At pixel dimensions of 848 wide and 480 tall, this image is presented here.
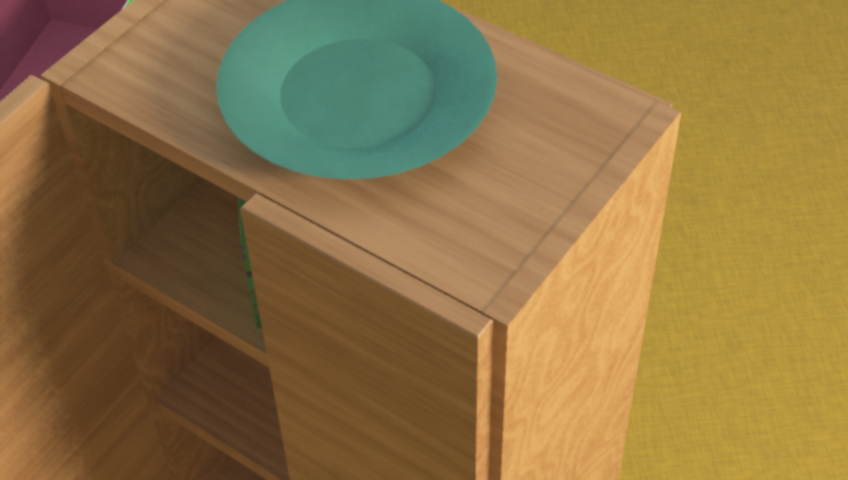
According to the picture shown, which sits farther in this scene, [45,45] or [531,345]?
[45,45]

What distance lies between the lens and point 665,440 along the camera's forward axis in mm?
1471

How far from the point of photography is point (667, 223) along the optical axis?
5.459 ft

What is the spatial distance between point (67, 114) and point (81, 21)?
1103mm

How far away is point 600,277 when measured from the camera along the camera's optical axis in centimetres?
81.7

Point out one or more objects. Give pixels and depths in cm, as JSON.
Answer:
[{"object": "plate", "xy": [356, 85], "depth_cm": 82.1}]

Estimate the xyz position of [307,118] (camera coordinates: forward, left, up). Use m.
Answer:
(0.804, 0.067, 0.070)

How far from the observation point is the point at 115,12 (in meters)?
1.87

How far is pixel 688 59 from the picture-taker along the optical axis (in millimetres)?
1846

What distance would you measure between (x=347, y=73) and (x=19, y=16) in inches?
44.77

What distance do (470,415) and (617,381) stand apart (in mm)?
232

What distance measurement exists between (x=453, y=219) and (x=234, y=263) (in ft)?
0.82

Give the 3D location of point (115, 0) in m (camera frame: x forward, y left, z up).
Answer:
(1.851, 0.409, 0.318)

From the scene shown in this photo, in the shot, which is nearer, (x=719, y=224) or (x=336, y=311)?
(x=336, y=311)

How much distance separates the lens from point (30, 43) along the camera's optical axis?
1.88m

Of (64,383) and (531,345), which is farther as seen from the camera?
(64,383)

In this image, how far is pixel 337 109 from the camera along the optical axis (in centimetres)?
80.9

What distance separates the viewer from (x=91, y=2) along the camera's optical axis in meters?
1.87
